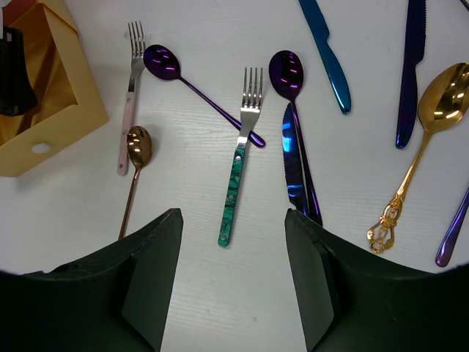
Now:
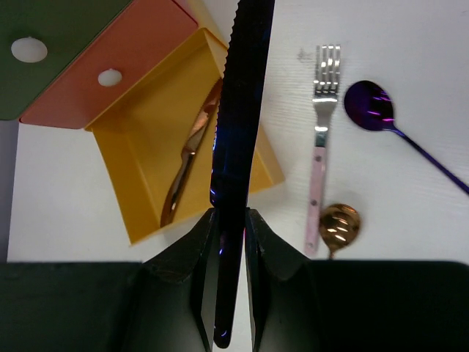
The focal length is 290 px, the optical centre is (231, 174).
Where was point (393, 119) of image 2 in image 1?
[179, 71]
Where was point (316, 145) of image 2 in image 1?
[128, 91]
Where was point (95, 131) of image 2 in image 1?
out of view
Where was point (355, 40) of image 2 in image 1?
[159, 23]
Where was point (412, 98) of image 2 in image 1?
[190, 57]
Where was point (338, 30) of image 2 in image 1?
[149, 17]
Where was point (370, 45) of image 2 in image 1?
[167, 26]
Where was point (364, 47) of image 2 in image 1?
[164, 27]
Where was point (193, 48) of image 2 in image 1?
[49, 27]
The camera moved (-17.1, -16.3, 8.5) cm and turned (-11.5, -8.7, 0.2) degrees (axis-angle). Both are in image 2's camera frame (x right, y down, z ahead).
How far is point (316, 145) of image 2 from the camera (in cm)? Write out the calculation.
Match in image 1: (128, 91)
Lens distortion: small
Without the rotation = (128, 91) rotated by (11.5, 8.7, -0.2) degrees = (169, 29)
Shift in x = 169 - 316 = -147 px
Pixels from centre = 169 - 231 = -62 px
Depth = (focal length × move right - pixels from centre × move ahead) / shift = (290 × (-17.1) - (-62) × 8.5) / (-147) = (-4959 - (-527)) / (-147) = -4432 / (-147) = 30.1 cm
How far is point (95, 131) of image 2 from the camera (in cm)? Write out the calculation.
Match in image 1: out of view, so can't triangulate
Depth ≈ 34.7 cm
